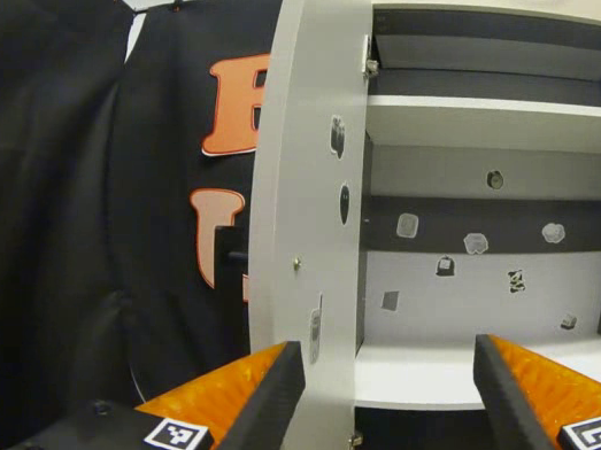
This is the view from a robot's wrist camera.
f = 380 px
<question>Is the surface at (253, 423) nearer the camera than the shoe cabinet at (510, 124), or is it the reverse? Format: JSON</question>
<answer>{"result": "surface at (253, 423)"}</answer>
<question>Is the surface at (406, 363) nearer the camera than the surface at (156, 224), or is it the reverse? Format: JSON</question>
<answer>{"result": "surface at (406, 363)"}</answer>
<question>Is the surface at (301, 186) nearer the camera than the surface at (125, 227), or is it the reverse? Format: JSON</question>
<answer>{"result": "surface at (301, 186)"}</answer>
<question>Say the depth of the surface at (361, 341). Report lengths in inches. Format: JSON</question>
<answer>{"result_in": 27.1}</answer>
